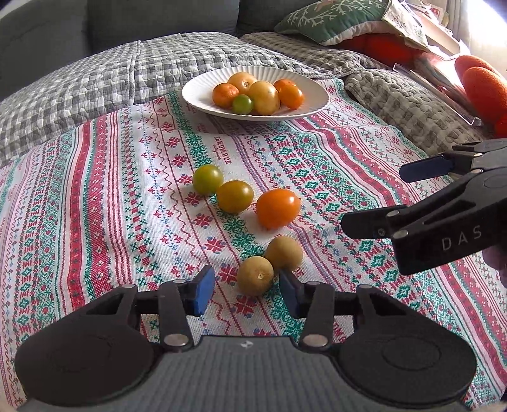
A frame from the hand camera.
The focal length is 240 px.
- width of the yellow-green tomato seen at <235, 196>: 0.032 m
- more distant: the orange tomato seen at <278, 208> or the white ribbed plate: the white ribbed plate
- camera range to the green tomato seen at <207, 178>: 0.206 m
